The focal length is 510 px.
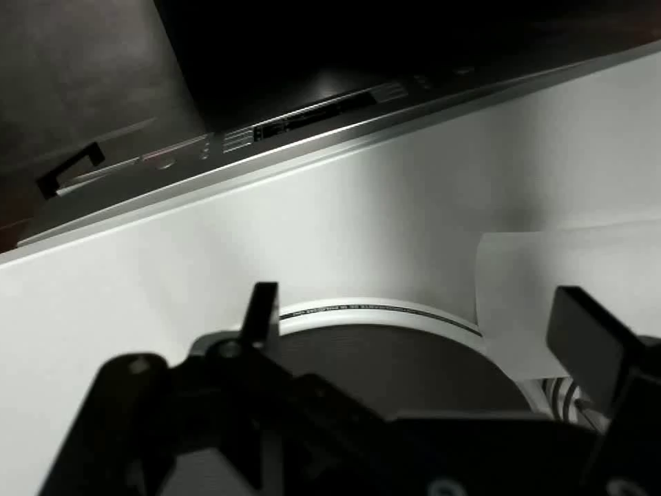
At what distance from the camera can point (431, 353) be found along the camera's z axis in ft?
1.51

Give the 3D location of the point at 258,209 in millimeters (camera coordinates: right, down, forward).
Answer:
(-60, -33, 421)

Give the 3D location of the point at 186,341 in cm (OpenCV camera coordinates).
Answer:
(-13.4, 8.6, 46.4)

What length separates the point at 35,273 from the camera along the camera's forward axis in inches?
16.80

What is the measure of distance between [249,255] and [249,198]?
52 mm

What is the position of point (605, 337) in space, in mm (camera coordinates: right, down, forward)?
(70, 23, 132)

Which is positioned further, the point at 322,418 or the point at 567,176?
the point at 567,176

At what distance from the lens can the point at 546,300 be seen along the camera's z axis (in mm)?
450

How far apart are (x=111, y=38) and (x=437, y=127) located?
118.9cm

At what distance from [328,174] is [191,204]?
0.385 feet

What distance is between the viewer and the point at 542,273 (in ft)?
1.45

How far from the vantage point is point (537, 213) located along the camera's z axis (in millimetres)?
439

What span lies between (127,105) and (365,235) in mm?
1141

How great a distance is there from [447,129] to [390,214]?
8.3cm

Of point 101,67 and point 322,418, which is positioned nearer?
point 322,418

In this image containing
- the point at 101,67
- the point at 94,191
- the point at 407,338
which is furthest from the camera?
the point at 101,67

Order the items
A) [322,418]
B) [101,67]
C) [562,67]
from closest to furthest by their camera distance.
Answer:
[322,418]
[562,67]
[101,67]

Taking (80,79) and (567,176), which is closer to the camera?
(567,176)

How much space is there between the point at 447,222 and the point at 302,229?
0.410 ft

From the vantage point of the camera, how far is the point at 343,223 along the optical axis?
432 mm

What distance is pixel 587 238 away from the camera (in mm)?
438

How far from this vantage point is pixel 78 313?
1.458 feet

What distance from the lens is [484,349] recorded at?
1.566 ft
